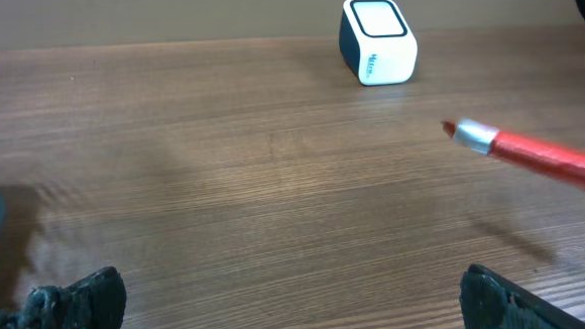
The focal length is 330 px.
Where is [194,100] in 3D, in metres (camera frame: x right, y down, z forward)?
(-0.130, -0.085, 0.434)

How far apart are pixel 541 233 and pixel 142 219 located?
0.365 meters

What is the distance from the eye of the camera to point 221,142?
1.222 ft

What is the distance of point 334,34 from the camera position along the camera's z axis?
0.614 meters

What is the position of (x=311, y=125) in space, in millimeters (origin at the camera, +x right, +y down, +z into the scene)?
(23, -48, 405)

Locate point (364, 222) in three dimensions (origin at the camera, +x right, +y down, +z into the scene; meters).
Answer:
(0.066, 0.053, 0.300)

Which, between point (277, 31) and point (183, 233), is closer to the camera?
point (183, 233)

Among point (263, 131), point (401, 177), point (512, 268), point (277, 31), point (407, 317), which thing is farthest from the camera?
point (277, 31)

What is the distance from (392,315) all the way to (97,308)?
0.214 m

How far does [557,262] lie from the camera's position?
27.7 cm

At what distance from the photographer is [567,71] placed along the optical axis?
55.4 cm

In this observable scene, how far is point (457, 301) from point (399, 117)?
24.4cm

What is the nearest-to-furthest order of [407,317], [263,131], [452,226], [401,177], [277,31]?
[407,317], [452,226], [401,177], [263,131], [277,31]

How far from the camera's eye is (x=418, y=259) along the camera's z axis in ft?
0.897

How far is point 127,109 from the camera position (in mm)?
412

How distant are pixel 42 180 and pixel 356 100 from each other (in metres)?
0.373

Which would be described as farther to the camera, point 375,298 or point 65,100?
point 65,100

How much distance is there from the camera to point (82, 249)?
266 mm

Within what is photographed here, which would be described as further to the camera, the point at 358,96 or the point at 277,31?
the point at 277,31

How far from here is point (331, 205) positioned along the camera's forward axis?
313 millimetres

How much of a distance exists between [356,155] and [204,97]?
218 millimetres

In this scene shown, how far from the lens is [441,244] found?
28.5 centimetres

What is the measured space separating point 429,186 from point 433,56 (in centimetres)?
33.0
